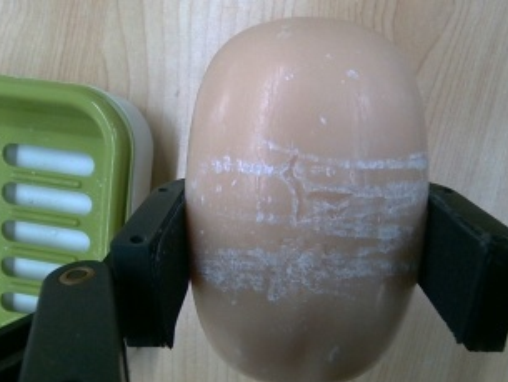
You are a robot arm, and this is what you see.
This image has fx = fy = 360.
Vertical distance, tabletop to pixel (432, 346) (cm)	0
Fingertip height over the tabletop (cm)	5
